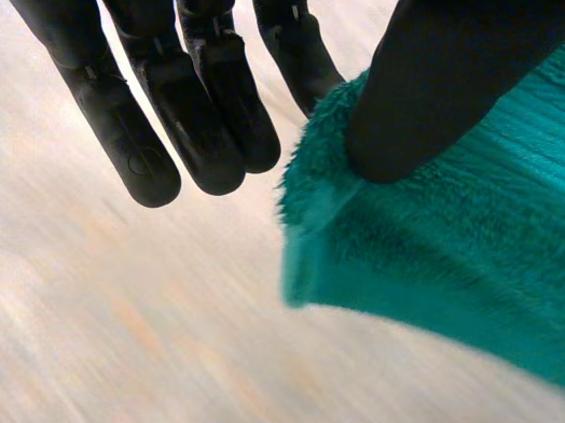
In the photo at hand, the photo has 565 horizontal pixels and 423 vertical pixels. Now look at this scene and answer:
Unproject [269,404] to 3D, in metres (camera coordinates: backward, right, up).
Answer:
(-0.476, -0.015, -0.215)

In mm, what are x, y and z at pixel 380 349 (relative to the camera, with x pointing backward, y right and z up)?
(-483, 109, -155)

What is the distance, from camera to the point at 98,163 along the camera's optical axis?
2.025 feet

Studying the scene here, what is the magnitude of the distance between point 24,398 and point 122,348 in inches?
5.29

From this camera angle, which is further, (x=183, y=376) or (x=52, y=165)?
(x=52, y=165)

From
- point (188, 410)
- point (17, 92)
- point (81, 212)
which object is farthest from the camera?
point (17, 92)

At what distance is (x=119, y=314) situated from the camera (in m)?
0.531

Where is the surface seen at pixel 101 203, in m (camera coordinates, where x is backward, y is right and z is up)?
(-0.592, -0.257, 0.011)

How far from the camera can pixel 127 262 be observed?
0.556 metres

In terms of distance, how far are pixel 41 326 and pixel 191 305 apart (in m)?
0.202

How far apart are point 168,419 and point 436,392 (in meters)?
0.297

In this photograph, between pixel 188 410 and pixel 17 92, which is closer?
pixel 188 410

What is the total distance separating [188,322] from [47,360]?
18.5 centimetres

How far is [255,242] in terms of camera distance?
545mm

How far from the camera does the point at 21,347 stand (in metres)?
0.532

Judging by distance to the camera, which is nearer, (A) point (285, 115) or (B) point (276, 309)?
(B) point (276, 309)

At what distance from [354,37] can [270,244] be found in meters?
0.350

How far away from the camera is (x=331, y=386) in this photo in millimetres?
475

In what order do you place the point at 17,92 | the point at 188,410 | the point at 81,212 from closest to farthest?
the point at 188,410 < the point at 81,212 < the point at 17,92

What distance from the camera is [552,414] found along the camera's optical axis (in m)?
0.442

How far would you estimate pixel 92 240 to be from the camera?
1.879ft

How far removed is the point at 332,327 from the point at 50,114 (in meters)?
0.548

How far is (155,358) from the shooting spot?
508mm
